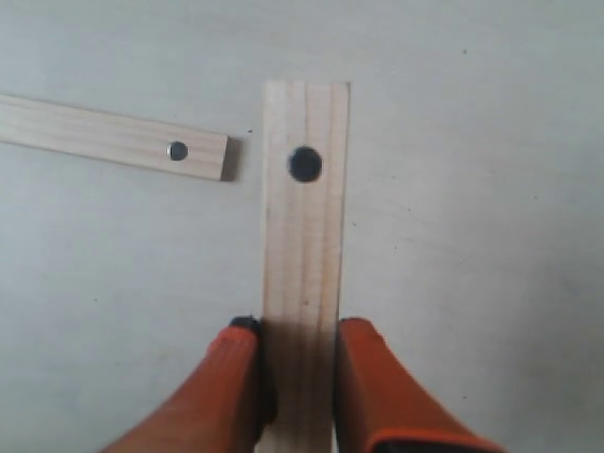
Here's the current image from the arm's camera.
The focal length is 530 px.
Question: What's the camera depth reading for the spot at pixel <342, 449>? Use a full sentence.
Answer: The estimated depth of the spot at pixel <342, 449> from the camera is 6.9 centimeters.

Question: How far do you reckon the spot at pixel <215, 303> is from the spot at pixel <175, 292>? Use a full sentence.
Answer: Between the spot at pixel <215, 303> and the spot at pixel <175, 292>, the distance is 1.6 centimeters.

Question: depth from camera for the spot at pixel <175, 292>
Use a full sentence.
Answer: The camera is separated from the spot at pixel <175, 292> by 20.6 centimeters.

Question: What's the distance to the spot at pixel <391, 45> from the camera position? Use a full sentence.
Answer: Measured from the camera, the spot at pixel <391, 45> is 20.0 centimeters away.

Question: Find the distance between the spot at pixel <391, 45> and the spot at pixel <54, 413>. Use a full sentence.
Answer: Taking depth into account, the spot at pixel <391, 45> and the spot at pixel <54, 413> are 19.3 centimeters apart.

Question: How much distance separates the camera from the spot at pixel <54, 413>? Use a full sentence.
Answer: The camera sees the spot at pixel <54, 413> at a depth of 21.0 centimeters.

Question: Could you estimate how far the spot at pixel <181, 91> is from the camera? Use a full sentence.
Answer: Relative to the camera, the spot at pixel <181, 91> sits at a depth of 20.3 centimeters.

Question: Tell me how far it is between the spot at pixel <181, 91> and the spot at pixel <342, 449>. Use a full sentence.
Answer: The spot at pixel <181, 91> and the spot at pixel <342, 449> are 16.4 centimeters apart.

